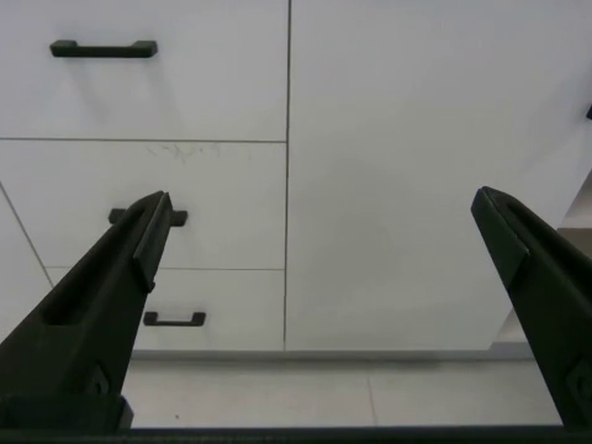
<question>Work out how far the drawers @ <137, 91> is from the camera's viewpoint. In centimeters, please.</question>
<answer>Somewhere near 46 cm.</answer>
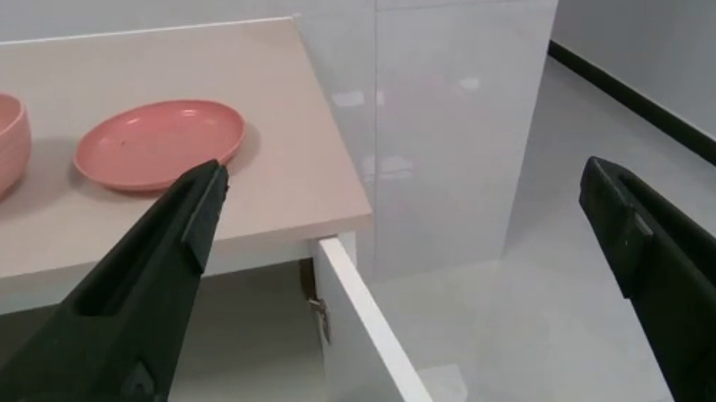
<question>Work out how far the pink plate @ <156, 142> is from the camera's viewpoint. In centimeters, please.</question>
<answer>Somewhere near 51 cm.</answer>
